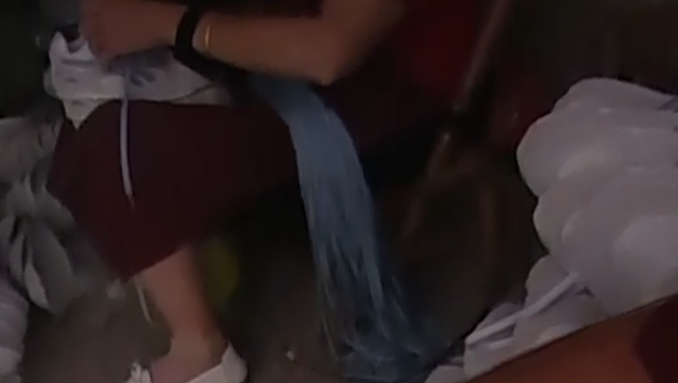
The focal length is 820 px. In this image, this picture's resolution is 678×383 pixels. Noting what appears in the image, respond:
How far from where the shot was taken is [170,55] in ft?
3.638

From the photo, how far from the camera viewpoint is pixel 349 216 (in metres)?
1.143

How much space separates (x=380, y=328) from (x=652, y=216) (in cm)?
66.0

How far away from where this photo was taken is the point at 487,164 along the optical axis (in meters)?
1.224

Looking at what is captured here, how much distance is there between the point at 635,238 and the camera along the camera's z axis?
1.998 feet

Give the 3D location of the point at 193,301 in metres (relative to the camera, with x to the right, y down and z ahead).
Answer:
(-0.211, 0.158, 1.172)

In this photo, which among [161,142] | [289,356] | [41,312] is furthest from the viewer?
[41,312]

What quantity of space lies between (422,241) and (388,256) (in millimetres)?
58

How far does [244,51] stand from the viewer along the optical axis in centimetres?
99.2

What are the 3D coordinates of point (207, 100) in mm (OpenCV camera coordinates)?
(-178, -122, 1121)

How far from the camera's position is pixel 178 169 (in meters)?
1.061

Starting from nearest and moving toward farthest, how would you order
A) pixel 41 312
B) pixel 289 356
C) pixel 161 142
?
pixel 161 142
pixel 289 356
pixel 41 312

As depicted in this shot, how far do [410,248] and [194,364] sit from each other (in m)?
0.367

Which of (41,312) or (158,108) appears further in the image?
(41,312)

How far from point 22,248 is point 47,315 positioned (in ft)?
0.426

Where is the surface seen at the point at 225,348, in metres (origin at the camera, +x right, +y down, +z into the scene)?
(-0.172, 0.237, 1.221)

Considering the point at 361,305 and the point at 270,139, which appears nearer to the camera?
the point at 270,139

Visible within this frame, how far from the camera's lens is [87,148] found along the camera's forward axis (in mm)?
1162

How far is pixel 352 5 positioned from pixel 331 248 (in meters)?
0.349

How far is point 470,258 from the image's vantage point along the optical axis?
50.21 inches

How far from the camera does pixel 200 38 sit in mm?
997

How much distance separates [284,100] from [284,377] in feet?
1.382

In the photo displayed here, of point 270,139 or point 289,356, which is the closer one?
point 270,139
